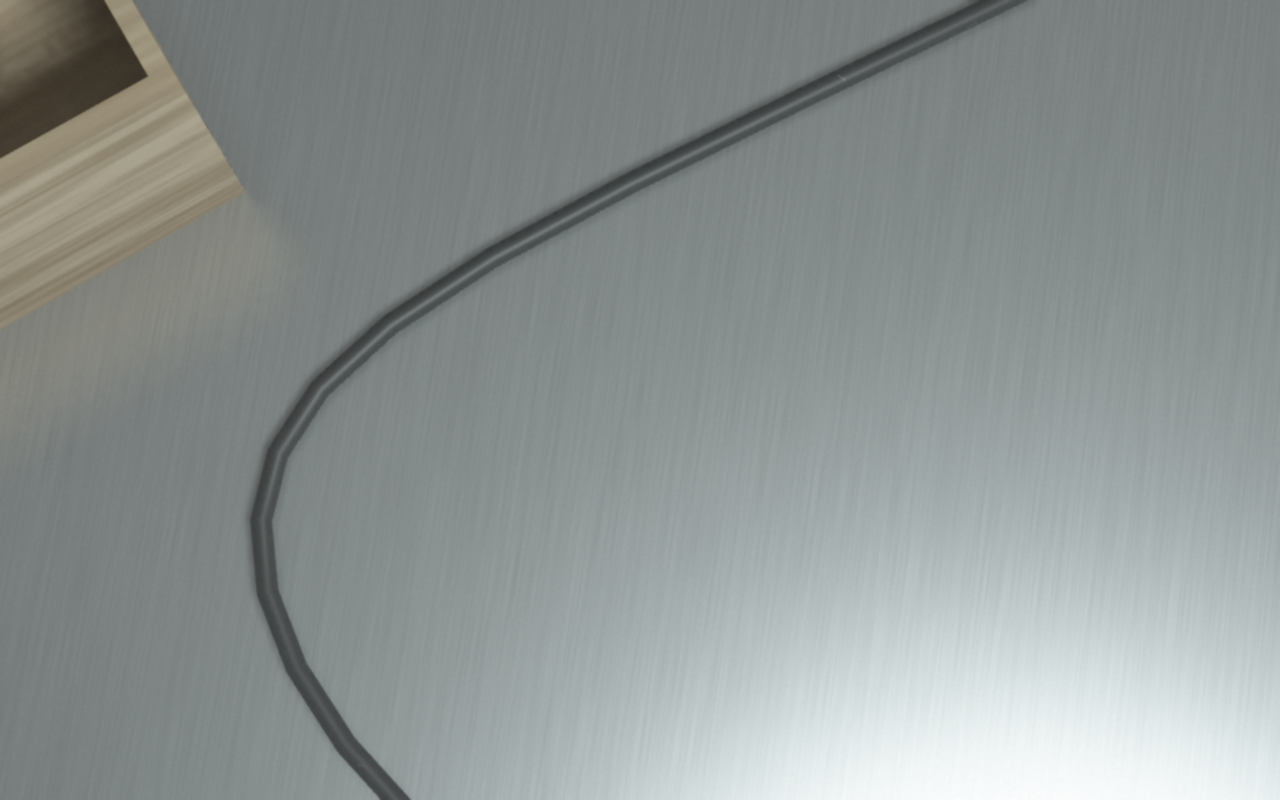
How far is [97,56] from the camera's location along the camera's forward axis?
2.033 feet

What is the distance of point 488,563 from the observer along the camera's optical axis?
0.600 m

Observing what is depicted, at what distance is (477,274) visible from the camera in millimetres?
608

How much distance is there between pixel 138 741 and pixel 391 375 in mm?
107

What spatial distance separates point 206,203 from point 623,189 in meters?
0.103

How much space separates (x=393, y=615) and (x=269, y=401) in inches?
2.41

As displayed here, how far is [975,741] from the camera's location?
592 millimetres

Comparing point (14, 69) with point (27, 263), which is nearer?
point (27, 263)

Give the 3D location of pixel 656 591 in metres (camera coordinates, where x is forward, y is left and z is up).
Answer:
(0.598, -0.004, -0.046)

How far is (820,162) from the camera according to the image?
617 millimetres

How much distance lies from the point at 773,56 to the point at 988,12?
5.5cm

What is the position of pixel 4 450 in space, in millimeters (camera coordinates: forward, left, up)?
(605, 155, -12)

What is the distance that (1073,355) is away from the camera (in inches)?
23.96

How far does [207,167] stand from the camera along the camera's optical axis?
0.585m

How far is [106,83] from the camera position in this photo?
2.029 feet

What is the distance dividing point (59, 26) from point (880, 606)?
0.822 ft

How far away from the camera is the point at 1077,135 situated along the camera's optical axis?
24.35 inches

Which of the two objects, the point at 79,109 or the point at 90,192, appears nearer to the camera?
the point at 90,192

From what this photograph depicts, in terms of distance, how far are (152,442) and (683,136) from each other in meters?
0.151

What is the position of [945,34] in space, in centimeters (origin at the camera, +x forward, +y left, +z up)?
(61.8, -7.6, 9.1)
